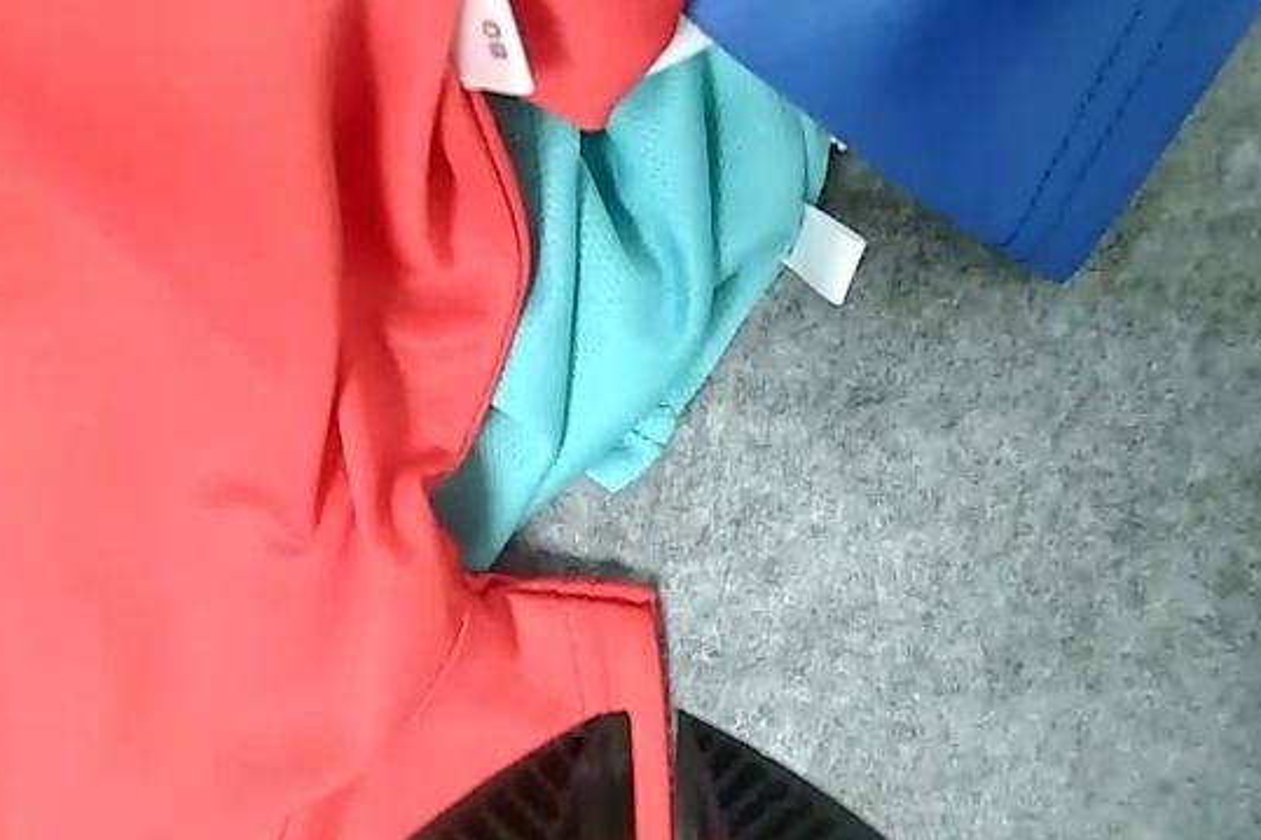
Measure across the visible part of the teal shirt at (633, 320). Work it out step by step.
Actual size ~ 7.4 cm
Edge pixels: (605, 490), (679, 49)
Size in pixels = sqrt((679 - 605)**2 + (490 - 49)**2) = 447 px
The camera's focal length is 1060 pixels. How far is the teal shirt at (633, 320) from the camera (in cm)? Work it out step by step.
Depth = focal length * actual size / size in pixels = 1060 * 7.4 / 447 = 17.5 cm
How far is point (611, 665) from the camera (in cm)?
21.0
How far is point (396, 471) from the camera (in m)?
0.17
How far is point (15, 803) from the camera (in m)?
0.20
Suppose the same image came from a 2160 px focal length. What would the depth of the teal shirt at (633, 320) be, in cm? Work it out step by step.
Depth = focal length * actual size / size in pixels = 2160 * 7.4 / 447 = 35.8 cm
